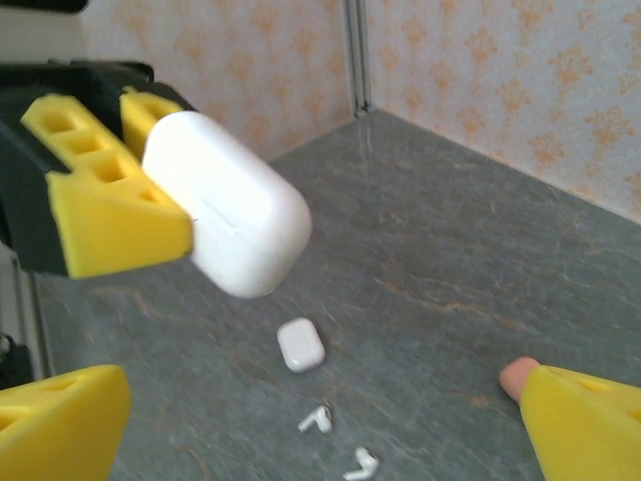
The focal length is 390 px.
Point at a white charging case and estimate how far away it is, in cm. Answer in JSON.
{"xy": [250, 215], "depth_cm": 11.1}
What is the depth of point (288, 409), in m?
0.401
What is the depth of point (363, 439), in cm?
37.0
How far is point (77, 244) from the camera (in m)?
0.116
